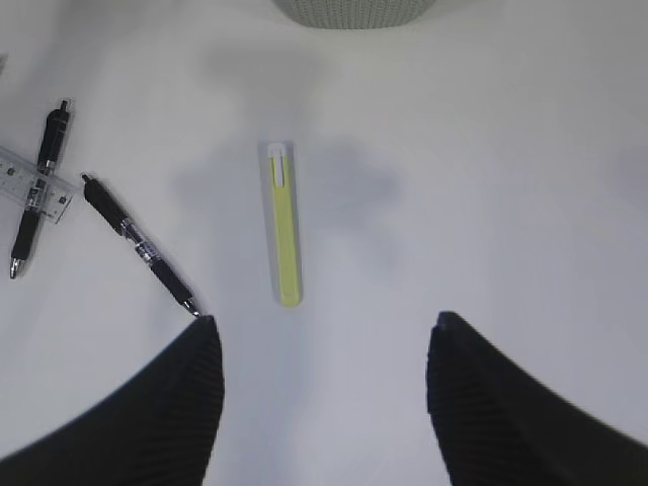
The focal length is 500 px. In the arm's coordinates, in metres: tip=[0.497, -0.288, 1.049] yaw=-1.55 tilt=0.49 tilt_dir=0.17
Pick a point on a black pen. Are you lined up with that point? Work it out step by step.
Black pen: at (95, 192)
Spot straight below the gripper: (339, 274)
Gap right in the picture: about -0.192 m
Gap up in the picture: about 0.064 m
Picture right, in the arm's axes = (cos(yaw), sin(yaw)) = (cos(-1.55), sin(-1.55)) = (0.021, -1.000)
Picture up, in the arm's axes = (-sin(yaw), cos(yaw)) = (1.000, 0.021)
Move = gap right * picture right + gap up * picture up = -0.192 * (0.021, -1.000) + 0.064 * (1.000, 0.021) = (0.060, 0.193) m
New position = tip + move = (0.497, -0.288) + (0.060, 0.193) = (0.557, -0.095) m
Distance to move = sqrt(0.060^2 + 0.193^2) = 0.202 m
Lined up (within 0.02 m)? 0.202 >= 0.02, so no
